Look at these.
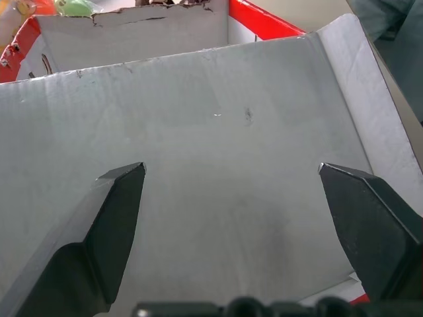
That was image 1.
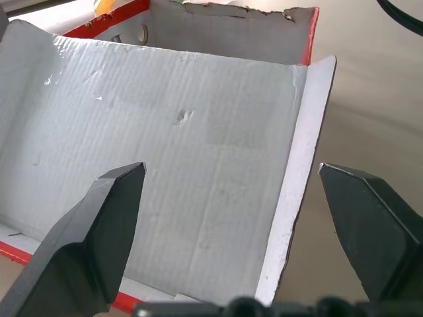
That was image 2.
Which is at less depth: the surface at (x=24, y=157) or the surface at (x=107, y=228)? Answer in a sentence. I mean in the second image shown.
The closer one is the surface at (x=107, y=228).
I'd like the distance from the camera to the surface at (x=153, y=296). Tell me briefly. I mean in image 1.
Roughly 10 cm from the viewpoint.
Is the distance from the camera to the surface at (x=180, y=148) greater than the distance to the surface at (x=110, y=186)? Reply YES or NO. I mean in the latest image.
YES.
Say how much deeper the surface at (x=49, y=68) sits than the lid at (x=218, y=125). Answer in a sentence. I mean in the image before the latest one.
It's 9 cm farther away.
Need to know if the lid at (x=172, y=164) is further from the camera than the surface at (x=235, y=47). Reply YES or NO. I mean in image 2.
NO.
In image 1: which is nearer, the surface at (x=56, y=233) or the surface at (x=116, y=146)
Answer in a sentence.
The closer one is the surface at (x=56, y=233).
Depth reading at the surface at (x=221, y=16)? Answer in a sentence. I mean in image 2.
That's 22 cm.
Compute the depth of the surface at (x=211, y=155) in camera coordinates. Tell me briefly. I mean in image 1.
Somewhere near 12 cm.
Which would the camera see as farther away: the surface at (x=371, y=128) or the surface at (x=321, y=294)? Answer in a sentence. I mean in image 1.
The surface at (x=371, y=128), it's more distant.
